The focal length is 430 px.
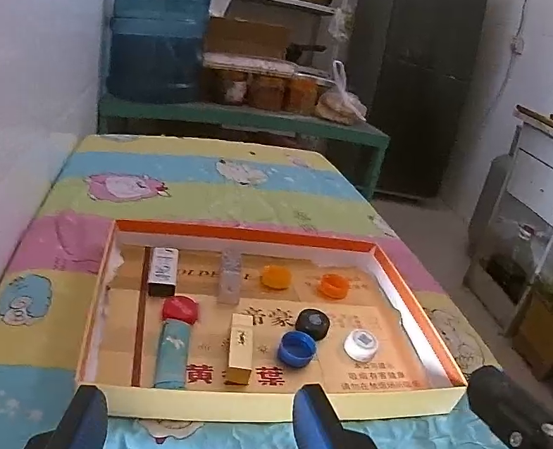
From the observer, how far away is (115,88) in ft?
3.476

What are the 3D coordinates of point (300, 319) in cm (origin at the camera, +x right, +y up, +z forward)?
(2.2, -8.3, 37.3)

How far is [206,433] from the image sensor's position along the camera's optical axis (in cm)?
25.6

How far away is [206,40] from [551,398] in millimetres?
1528

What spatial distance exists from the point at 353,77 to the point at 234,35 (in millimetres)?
1235

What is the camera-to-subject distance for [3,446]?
8.03 inches

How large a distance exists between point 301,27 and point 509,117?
1.234 m

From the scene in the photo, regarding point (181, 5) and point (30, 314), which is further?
point (181, 5)

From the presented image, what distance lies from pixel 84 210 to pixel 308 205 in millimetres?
321

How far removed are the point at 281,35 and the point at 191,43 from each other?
0.283 meters

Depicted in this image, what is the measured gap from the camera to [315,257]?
0.492m

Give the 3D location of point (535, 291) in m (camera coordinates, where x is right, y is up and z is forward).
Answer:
(0.901, -0.193, 1.289)

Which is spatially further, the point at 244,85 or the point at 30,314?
the point at 244,85

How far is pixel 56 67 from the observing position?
536 mm

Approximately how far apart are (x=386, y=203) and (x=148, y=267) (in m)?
2.027

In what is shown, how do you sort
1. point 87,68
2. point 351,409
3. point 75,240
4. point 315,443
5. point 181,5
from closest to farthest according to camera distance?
1. point 315,443
2. point 351,409
3. point 75,240
4. point 87,68
5. point 181,5

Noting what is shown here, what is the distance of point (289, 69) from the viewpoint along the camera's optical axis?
1173 mm

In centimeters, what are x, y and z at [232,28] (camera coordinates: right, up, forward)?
(-10.6, 56.4, 114.8)

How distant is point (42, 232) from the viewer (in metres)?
0.435

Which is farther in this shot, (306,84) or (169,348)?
(306,84)

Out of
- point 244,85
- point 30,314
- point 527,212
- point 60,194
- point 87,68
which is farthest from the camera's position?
point 527,212

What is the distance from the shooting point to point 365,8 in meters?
2.090

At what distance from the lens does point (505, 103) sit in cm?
208.0
